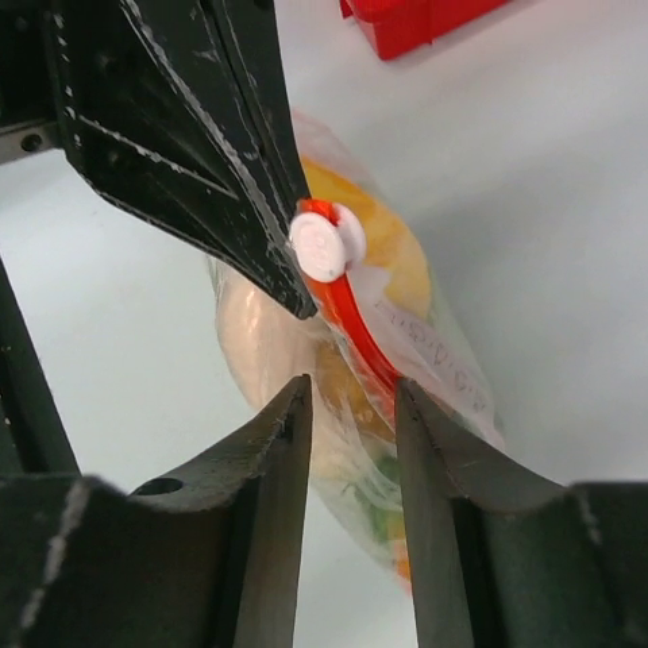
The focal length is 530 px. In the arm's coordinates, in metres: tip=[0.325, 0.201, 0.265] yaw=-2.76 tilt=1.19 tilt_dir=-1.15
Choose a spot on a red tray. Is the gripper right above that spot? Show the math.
Red tray: pixel (397, 26)
Spot straight below the gripper: (397, 450)
Error right in the image ≈ 0.013 m
Error up in the image ≈ 0.333 m
Image right, in the arm's axes = (cos(yaw), sin(yaw)) = (cos(-2.76), sin(-2.76)) = (-0.928, -0.372)
Image up, in the arm's axes = (-sin(yaw), cos(yaw)) = (0.372, -0.928)
Move = error right * image right + error up * image up = 0.013 * (-0.928, -0.372) + 0.333 * (0.372, -0.928) = (0.112, -0.314) m
New position = tip + move = (0.325, 0.201) + (0.112, -0.314) = (0.437, -0.113) m
Length of the move = sqrt(0.112^2 + (-0.314)^2) = 0.333 m
Lined up (within 0.02 m)? 0.333 >= 0.02, so no
